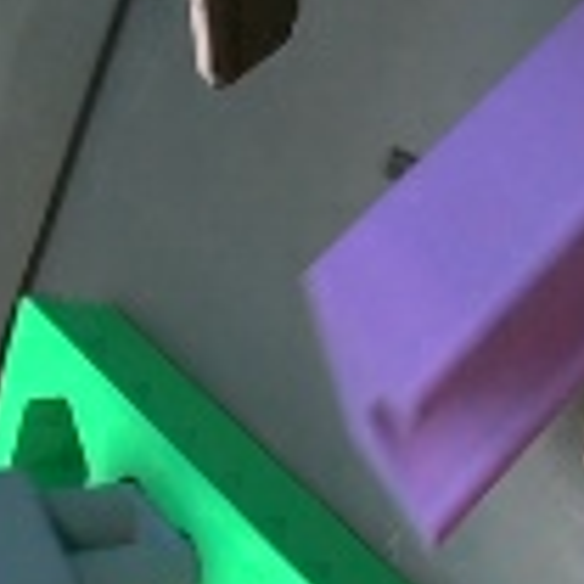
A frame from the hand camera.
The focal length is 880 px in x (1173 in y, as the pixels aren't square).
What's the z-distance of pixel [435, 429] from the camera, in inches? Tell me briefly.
The distance between the lens and pixel [435, 429] is 8.3 in.
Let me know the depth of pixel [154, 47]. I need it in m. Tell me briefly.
The distance between the lens and pixel [154, 47] is 0.428 m.
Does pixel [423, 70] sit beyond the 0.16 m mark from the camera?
Yes
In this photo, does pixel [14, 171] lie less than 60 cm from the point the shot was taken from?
Yes
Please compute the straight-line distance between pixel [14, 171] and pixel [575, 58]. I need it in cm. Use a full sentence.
Measured in 3D, the distance from pixel [14, 171] to pixel [575, 58] is 32.6 cm.
